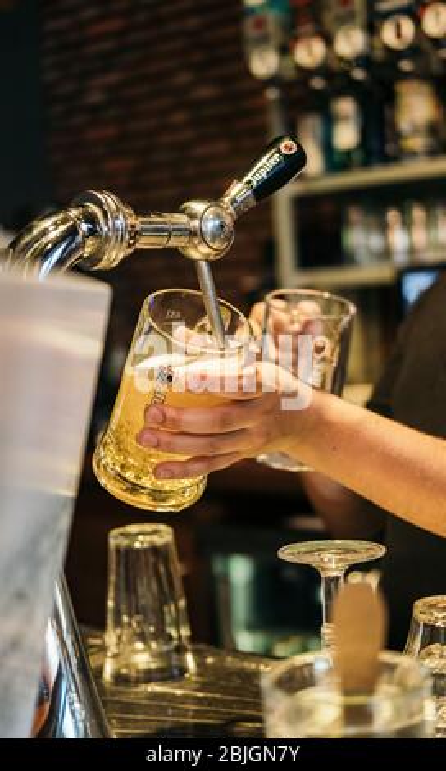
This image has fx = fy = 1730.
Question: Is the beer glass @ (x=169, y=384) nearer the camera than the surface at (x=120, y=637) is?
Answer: yep

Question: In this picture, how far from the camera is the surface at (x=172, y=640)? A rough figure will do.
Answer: about 133 cm

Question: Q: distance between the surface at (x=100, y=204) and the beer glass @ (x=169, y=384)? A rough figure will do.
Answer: about 12 cm

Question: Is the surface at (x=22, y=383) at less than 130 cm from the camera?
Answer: yep

